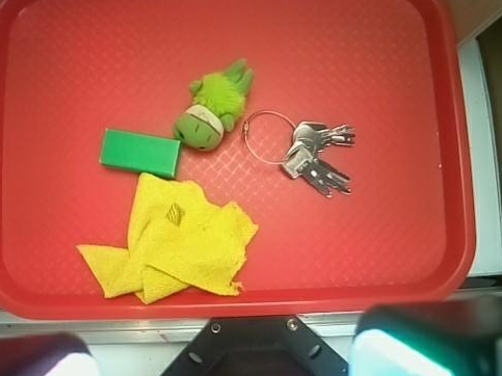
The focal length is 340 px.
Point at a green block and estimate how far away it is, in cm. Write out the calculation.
Location: (138, 152)
Opposite edges: (101, 146), (179, 160)
Size in the image = √((179 - 101)² + (160 - 146)²) = 79 px
Actual size ≈ 6.3 cm
Depth = focal length × actual size / size in the image = 340 × 6.3 / 79 = 27.1 cm
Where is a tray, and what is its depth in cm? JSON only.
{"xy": [372, 43], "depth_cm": 29.0}
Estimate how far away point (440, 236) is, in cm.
28.3
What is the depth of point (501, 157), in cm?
28.8
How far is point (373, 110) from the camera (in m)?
0.287
